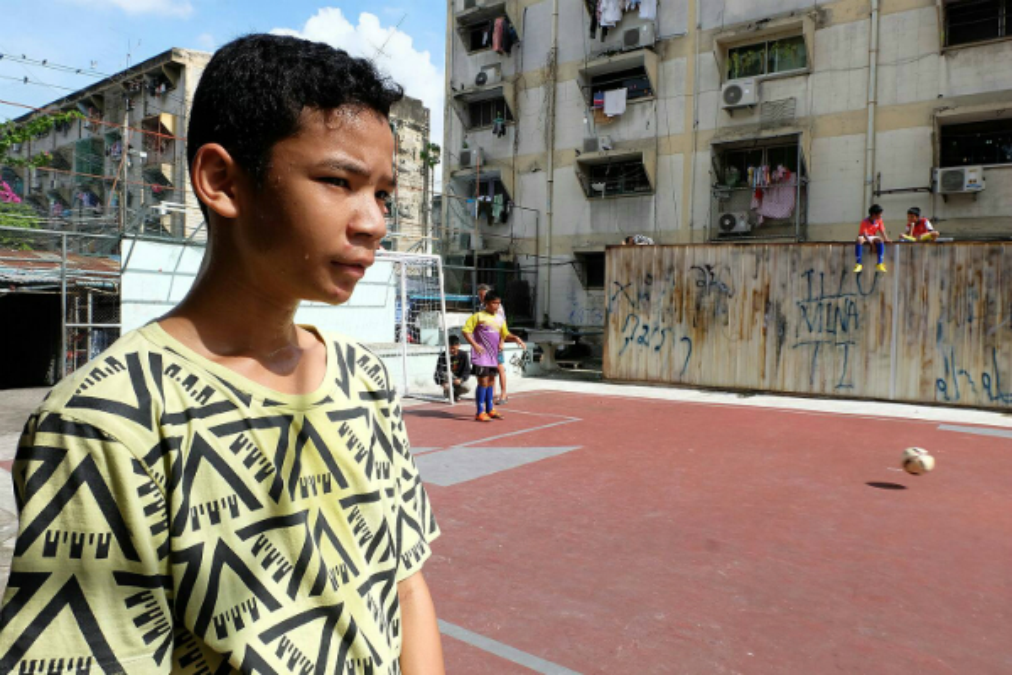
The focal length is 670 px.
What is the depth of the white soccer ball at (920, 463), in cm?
648.0
